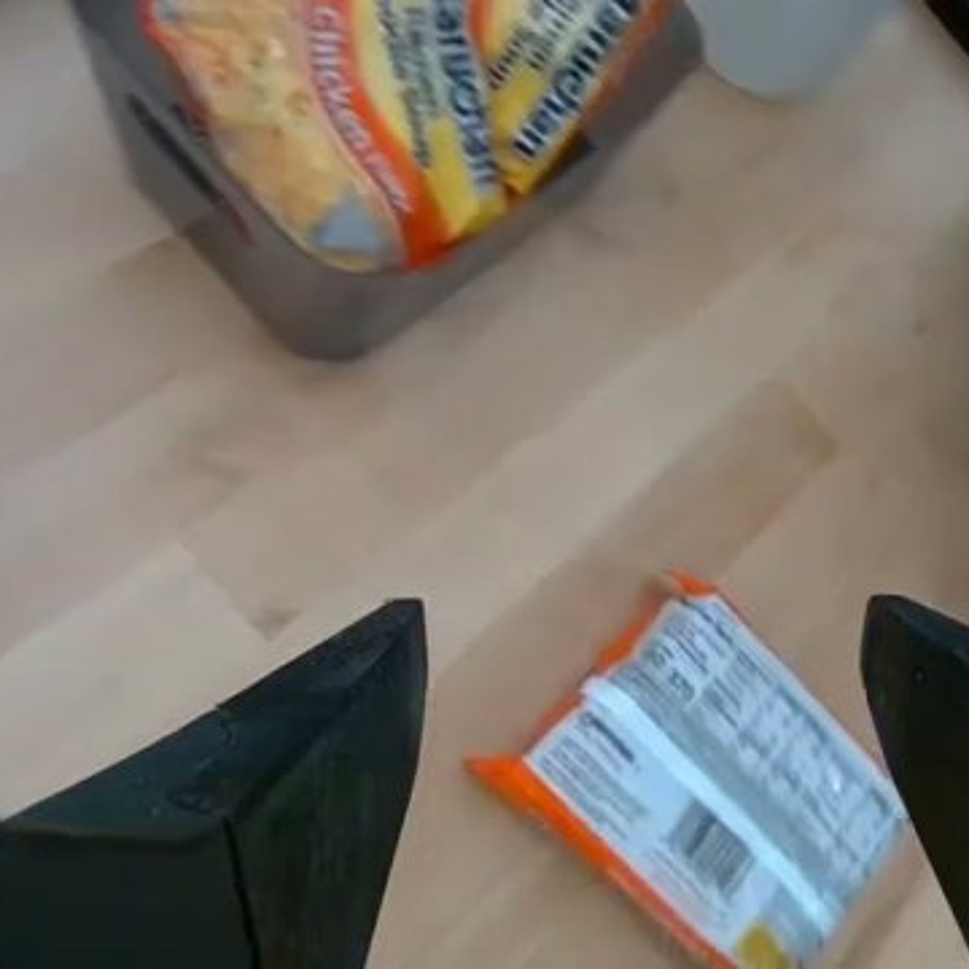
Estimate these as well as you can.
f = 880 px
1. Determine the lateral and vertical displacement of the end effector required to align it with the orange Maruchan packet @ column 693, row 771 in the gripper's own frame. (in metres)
right: 0.031 m; down: 0.139 m
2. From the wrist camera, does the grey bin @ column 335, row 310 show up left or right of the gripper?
left
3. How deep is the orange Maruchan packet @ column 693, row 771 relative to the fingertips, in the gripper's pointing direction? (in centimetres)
around 15.6 cm
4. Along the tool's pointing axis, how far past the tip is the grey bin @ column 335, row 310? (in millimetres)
around 192 mm
